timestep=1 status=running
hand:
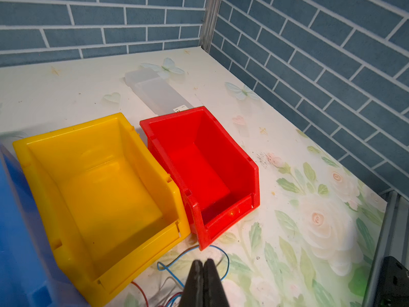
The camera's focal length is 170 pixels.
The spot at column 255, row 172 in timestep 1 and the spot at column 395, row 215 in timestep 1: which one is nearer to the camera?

the spot at column 255, row 172 in timestep 1

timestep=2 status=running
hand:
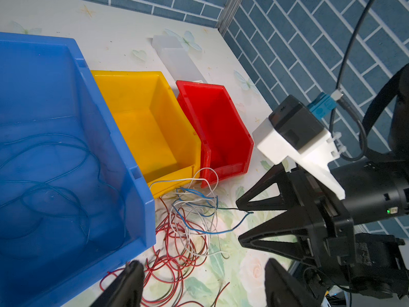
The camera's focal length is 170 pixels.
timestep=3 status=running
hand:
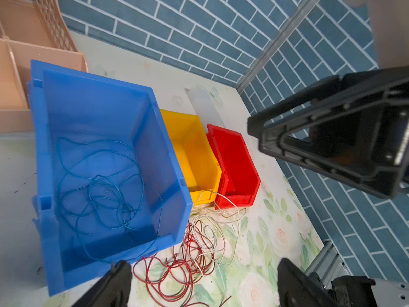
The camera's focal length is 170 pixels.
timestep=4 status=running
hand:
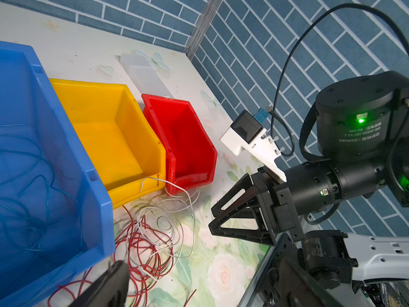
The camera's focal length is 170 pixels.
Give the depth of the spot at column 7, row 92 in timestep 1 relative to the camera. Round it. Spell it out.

thirty-one centimetres

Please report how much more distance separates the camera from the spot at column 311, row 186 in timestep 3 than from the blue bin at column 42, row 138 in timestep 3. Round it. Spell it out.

forty-eight centimetres

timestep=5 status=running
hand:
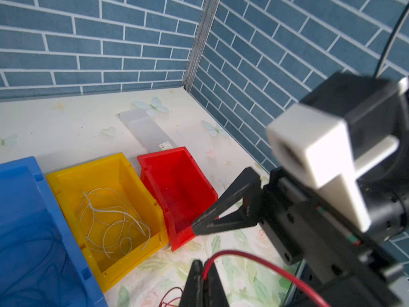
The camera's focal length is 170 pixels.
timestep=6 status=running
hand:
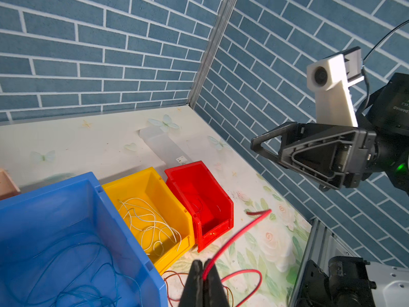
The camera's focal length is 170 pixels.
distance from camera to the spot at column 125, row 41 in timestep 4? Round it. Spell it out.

fifty-two centimetres

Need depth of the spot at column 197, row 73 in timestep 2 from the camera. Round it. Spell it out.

forty-five centimetres

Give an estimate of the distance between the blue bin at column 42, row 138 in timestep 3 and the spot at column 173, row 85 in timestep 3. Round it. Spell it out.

forty-two centimetres

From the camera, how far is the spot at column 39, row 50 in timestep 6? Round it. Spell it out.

thirty-eight centimetres

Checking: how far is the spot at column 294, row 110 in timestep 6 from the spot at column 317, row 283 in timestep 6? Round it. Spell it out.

forty-seven centimetres

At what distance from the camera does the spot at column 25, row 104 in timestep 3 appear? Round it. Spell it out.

twenty-four centimetres

